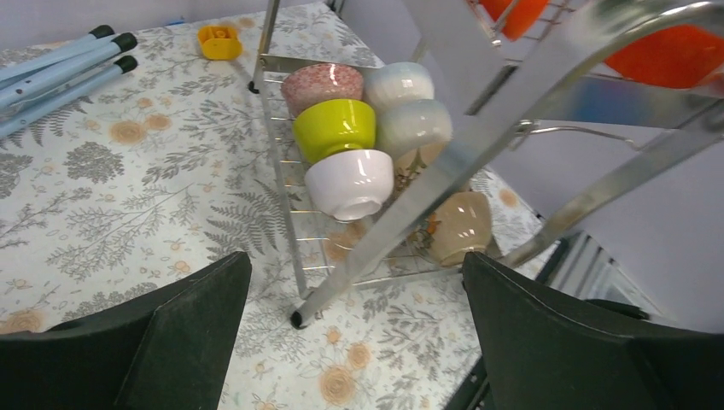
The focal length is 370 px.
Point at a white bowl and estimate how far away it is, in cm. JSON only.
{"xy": [350, 178], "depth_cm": 41.6}
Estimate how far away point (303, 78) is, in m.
0.464
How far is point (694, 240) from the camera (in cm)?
60.5
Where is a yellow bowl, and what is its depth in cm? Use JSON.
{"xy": [333, 127], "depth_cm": 44.2}
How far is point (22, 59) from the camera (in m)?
0.472
